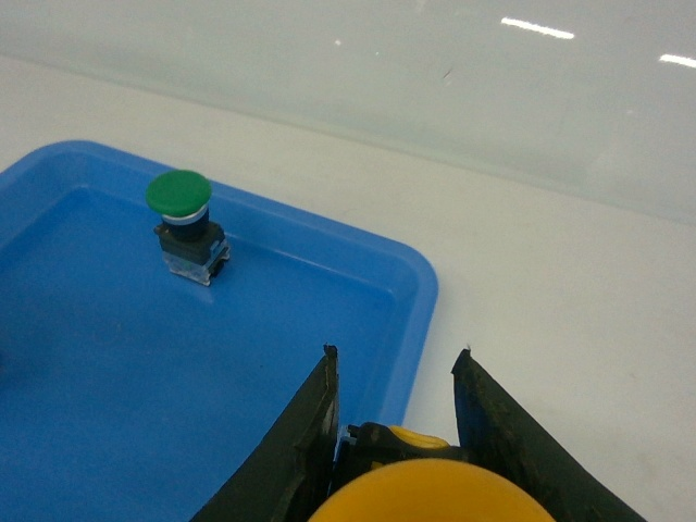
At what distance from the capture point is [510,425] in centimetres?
7.6

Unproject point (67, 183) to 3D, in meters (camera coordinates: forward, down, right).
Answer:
(0.342, -0.071, -0.230)

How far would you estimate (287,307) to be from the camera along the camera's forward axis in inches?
11.83

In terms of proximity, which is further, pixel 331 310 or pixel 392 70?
pixel 392 70

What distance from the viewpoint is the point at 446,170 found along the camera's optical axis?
1.397 feet

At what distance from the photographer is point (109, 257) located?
1.016 feet

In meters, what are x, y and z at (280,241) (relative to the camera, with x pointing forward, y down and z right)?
(0.324, -0.023, -0.058)

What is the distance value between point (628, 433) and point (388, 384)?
16.3 centimetres

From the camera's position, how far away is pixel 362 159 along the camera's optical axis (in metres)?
0.420

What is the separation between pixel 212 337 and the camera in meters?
0.280

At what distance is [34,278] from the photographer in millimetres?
294

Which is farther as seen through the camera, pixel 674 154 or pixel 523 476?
pixel 674 154

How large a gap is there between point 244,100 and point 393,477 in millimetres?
471

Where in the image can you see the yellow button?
(432, 492)

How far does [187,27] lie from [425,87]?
245 millimetres

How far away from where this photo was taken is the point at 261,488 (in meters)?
0.062

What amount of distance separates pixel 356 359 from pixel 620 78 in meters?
0.336

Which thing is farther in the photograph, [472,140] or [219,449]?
[472,140]
